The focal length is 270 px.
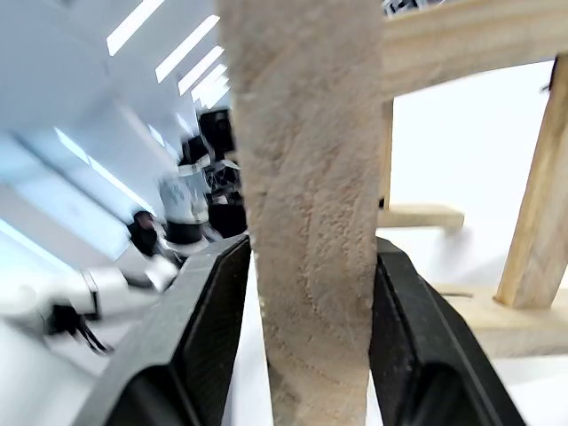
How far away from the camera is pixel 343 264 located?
0.236ft

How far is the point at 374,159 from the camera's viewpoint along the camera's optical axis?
6.6cm

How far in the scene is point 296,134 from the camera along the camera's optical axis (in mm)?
64

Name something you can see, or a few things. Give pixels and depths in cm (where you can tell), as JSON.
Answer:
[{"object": "seat board", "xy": [305, 203], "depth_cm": 6.8}, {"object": "leg", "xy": [538, 213]}]

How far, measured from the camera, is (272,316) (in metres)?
0.079

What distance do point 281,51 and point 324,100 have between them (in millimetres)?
14

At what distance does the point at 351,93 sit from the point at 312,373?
80 millimetres

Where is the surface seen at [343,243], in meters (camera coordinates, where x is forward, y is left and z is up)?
(0.070, -0.013, -0.005)

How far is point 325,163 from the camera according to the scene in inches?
2.58

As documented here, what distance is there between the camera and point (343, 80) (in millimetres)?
62

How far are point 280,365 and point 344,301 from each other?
0.098 ft

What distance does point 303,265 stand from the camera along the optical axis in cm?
7.3

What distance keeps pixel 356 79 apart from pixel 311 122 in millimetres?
14

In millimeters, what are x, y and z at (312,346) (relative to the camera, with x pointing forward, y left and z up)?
(81, -6, -36)

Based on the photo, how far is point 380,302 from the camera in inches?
2.67
